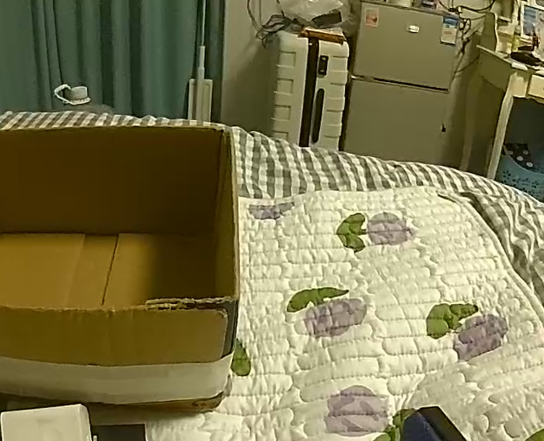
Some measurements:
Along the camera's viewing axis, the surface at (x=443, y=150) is 2195mm out.
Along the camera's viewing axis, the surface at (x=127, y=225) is 426mm out.
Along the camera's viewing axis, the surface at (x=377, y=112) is 1866mm out.
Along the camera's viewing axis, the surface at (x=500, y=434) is 243mm out.
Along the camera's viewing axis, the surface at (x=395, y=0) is 1740mm out.
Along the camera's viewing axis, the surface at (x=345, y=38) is 1740mm out.
